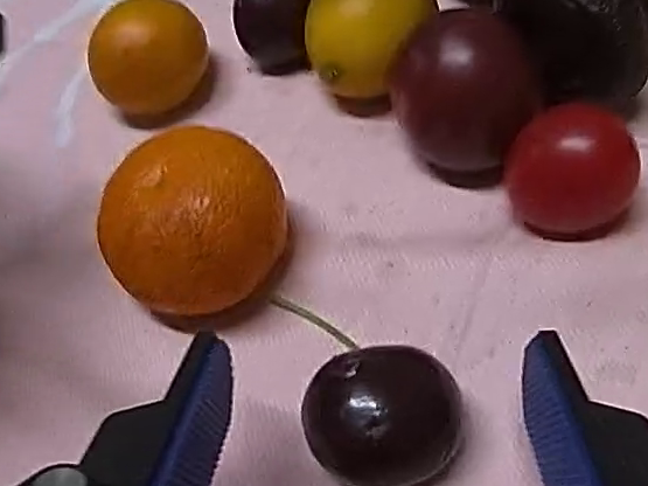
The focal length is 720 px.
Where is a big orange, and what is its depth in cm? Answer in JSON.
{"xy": [192, 220], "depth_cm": 14.7}
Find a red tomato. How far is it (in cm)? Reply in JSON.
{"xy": [571, 169], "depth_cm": 15.0}
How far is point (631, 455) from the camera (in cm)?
8.3
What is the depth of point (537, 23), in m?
0.169
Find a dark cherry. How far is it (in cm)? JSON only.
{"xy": [382, 421], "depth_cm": 12.0}
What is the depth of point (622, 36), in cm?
16.5
